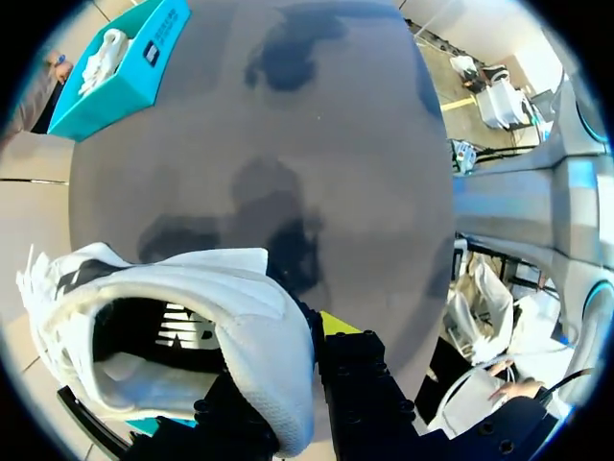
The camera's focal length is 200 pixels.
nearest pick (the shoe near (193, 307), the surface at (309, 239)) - the shoe near (193, 307)
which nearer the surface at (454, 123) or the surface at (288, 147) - the surface at (288, 147)
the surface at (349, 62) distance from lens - 0.304 metres
